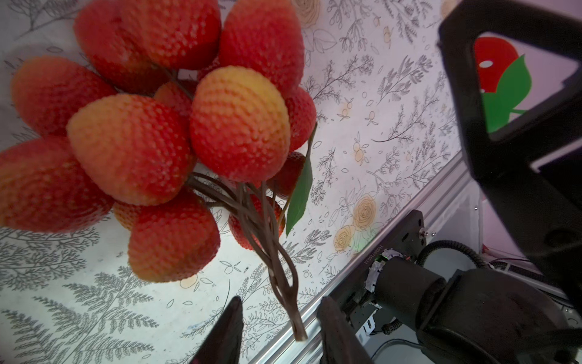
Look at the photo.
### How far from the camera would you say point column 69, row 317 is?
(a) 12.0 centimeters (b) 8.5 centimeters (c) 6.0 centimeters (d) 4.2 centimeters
a

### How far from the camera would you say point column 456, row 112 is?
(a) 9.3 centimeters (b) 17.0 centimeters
a

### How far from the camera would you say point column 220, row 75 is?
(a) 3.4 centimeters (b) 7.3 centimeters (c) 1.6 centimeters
b

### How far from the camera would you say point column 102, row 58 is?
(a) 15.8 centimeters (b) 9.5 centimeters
b

